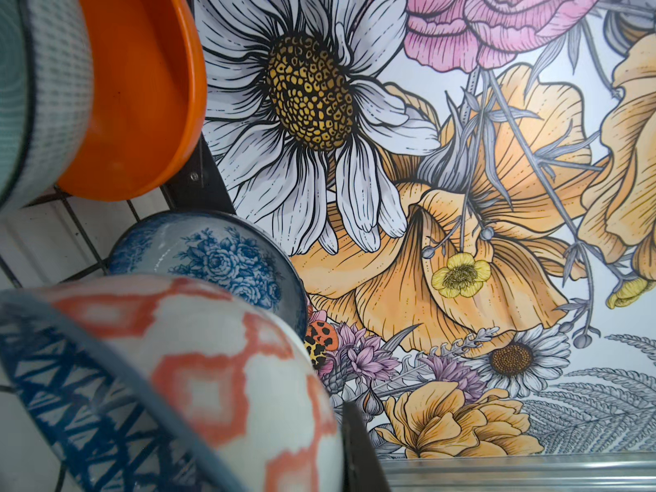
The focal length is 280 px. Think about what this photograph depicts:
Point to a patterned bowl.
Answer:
[198,383]

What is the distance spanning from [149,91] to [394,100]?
0.215m

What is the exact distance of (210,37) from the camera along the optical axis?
0.279 metres

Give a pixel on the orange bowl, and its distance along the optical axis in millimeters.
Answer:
(134, 107), 134 millimeters

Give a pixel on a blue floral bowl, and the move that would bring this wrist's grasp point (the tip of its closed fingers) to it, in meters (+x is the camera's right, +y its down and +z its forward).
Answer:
(206, 259), offset (-0.087, -0.045, 0.107)

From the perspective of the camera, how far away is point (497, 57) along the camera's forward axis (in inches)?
9.92

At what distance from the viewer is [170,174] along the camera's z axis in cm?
13.6

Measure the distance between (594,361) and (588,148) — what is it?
0.260 meters

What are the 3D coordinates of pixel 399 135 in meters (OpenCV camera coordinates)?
(0.073, -0.104, 0.284)

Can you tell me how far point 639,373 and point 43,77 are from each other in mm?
581

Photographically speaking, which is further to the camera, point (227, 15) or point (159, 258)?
point (227, 15)

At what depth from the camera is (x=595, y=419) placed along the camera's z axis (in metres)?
0.382

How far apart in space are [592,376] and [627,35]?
1.194 ft

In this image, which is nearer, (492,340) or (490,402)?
(492,340)

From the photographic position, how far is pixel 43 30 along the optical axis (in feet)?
0.219

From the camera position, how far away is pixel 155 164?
0.134 meters

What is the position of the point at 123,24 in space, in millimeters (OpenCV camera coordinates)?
(-90, -90, 126)

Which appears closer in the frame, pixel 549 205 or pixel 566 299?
pixel 549 205

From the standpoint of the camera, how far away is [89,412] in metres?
0.099

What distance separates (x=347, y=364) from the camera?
409mm
